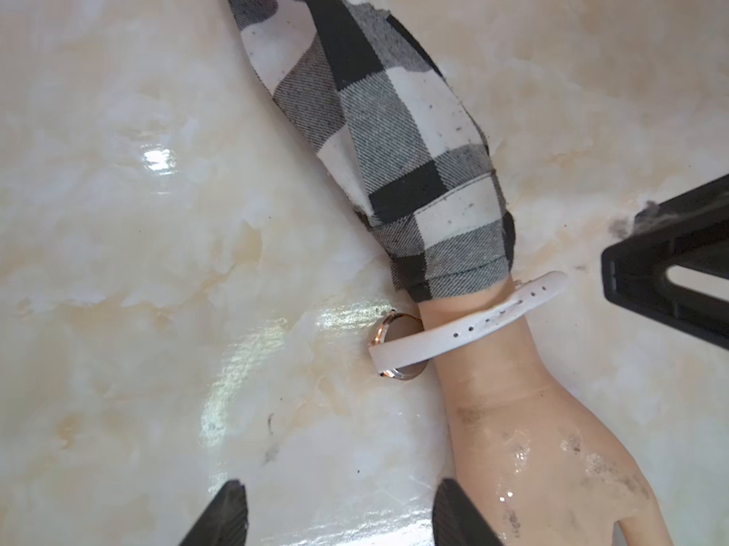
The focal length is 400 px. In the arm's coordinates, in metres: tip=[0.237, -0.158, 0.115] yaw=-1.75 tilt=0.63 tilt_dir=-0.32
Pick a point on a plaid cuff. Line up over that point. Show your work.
Plaid cuff: pixel (453, 242)
Where the gripper would land: (325, 418)
Offset right in the picture ≈ 0.047 m
Offset up in the picture ≈ 0.070 m
Picture right, in the arm's axes = (cos(yaw), sin(yaw)) = (cos(-1.75), sin(-1.75)) = (-0.178, -0.984)
Picture up, in the arm's axes = (-sin(yaw), cos(yaw)) = (0.984, -0.178)
Move = offset right × picture right + offset up × picture up = 0.047 × (-0.178, -0.984) + 0.070 × (0.984, -0.178) = (0.061, -0.059) m
Target = tip + move = (0.237, -0.158) + (0.061, -0.059) = (0.298, -0.217) m
Distance to move = √(0.061² + (-0.059)²) = 0.085 m
Lined up already (within 0.02 m)? 0.085 ≥ 0.02, so no
